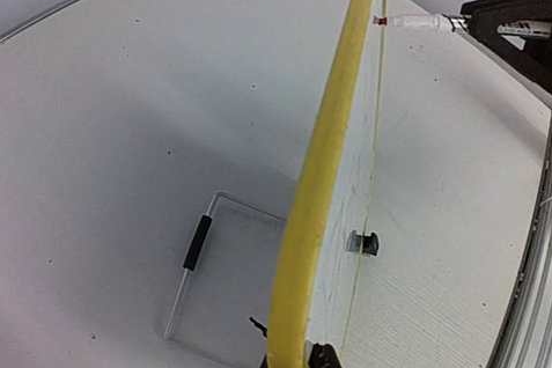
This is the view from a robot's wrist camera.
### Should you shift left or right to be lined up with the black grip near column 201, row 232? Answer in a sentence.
Compared with the jaws, the black grip near column 201, row 232 is off to the left.

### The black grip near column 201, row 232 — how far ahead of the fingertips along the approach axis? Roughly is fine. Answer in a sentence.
Along the tool axis, the black grip near column 201, row 232 sits beyond the tool tip by 9 in.

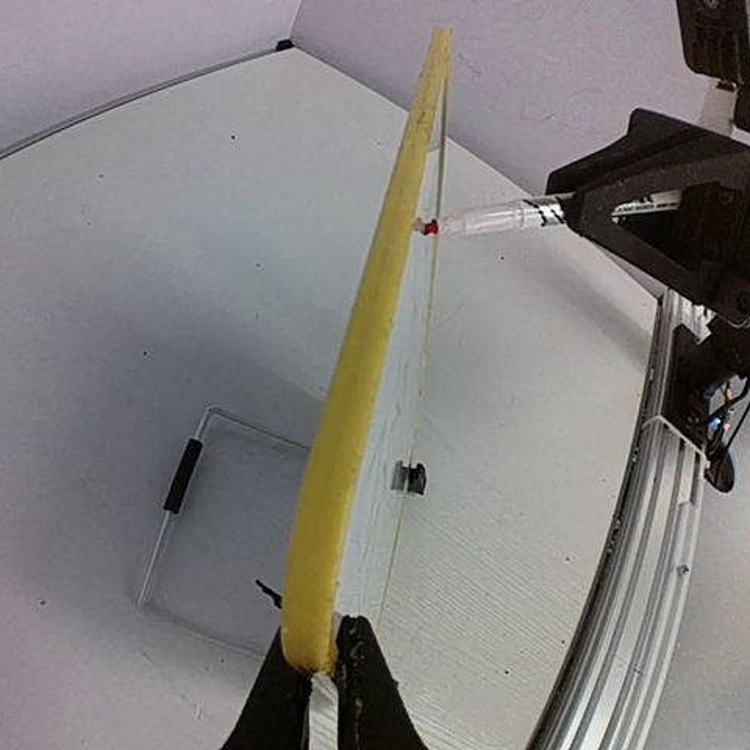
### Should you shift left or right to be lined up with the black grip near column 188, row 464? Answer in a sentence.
Compared with the jaws, the black grip near column 188, row 464 is off to the left.

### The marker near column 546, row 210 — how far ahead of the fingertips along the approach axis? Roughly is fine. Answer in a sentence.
Along the tool axis, the marker near column 546, row 210 sits beyond the tool tip by 4 in.

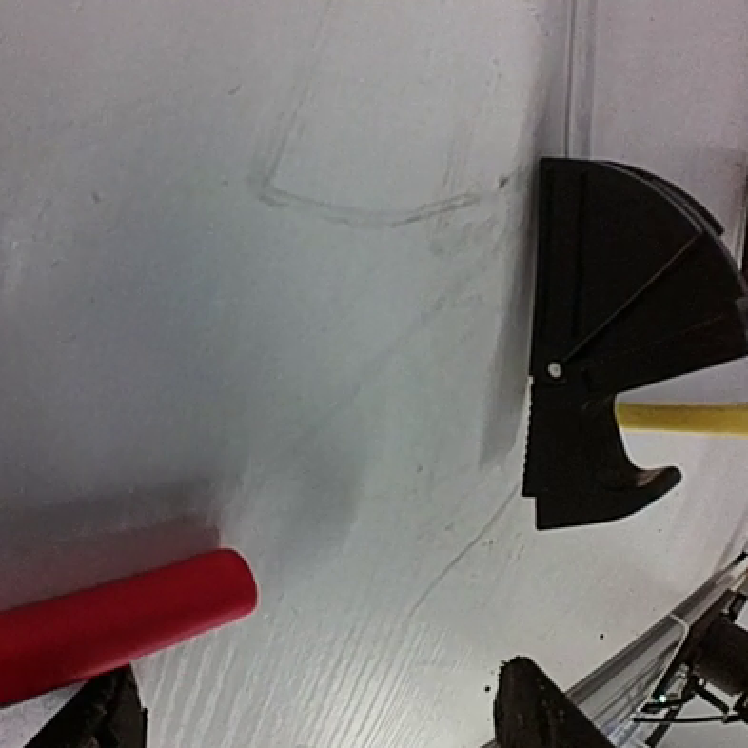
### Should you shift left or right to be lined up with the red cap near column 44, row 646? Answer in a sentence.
Compared with the jaws, the red cap is off to the left.

